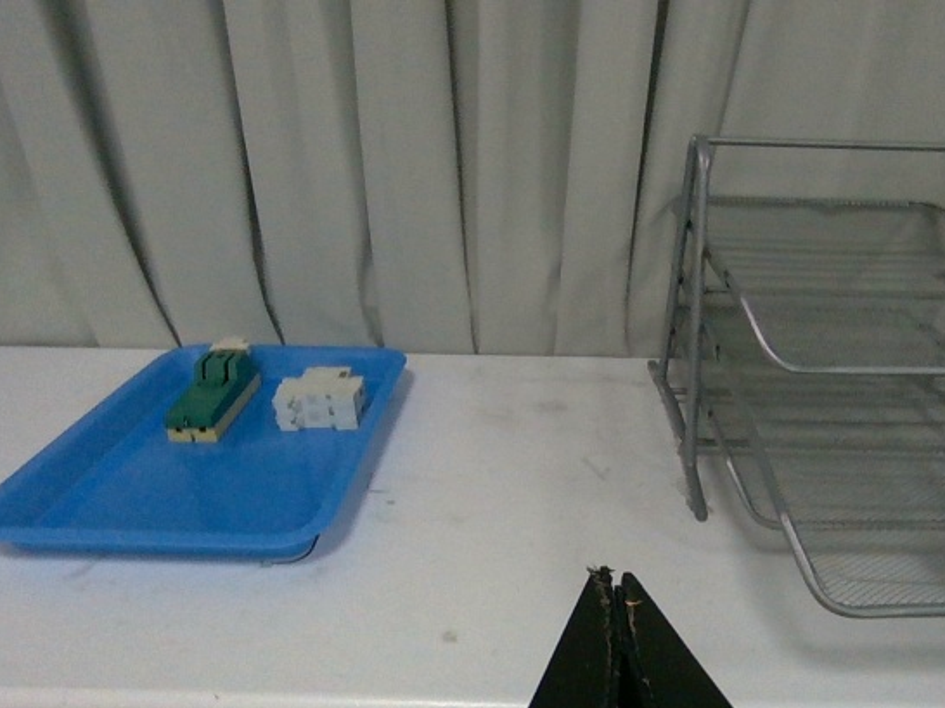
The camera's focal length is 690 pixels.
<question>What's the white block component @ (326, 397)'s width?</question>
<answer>8.4 cm.</answer>
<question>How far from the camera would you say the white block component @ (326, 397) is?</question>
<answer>63.7 cm.</answer>
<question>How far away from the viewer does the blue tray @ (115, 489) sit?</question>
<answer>56.2 cm.</answer>
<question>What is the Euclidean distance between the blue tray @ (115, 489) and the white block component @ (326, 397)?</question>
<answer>18.6 cm.</answer>
